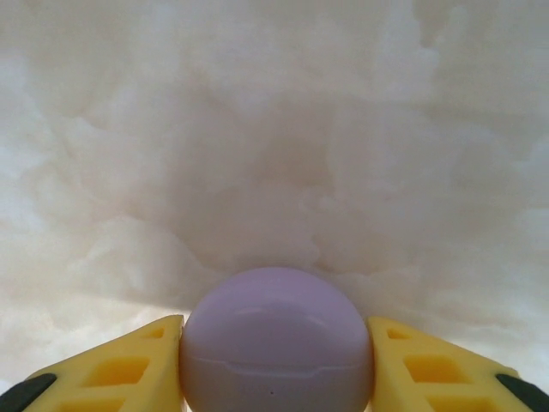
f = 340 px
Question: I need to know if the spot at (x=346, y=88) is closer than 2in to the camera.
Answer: No

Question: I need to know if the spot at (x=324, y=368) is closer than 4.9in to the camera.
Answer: Yes

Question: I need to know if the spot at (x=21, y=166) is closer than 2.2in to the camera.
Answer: No

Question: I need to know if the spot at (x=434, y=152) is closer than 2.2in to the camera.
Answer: No

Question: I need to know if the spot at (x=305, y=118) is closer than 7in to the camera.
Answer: Yes

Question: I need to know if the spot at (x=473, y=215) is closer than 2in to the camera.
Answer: No

